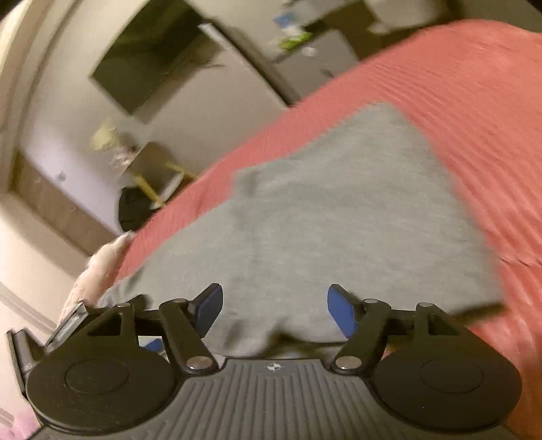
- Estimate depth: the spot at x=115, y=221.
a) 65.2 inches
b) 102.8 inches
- b
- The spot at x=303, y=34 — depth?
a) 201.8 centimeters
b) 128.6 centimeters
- b
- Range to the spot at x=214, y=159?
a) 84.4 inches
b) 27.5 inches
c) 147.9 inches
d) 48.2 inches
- a
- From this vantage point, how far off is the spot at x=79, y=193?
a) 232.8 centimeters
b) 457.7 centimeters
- a
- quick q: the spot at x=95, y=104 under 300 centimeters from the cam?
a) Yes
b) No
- a
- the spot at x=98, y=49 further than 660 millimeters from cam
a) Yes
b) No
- a
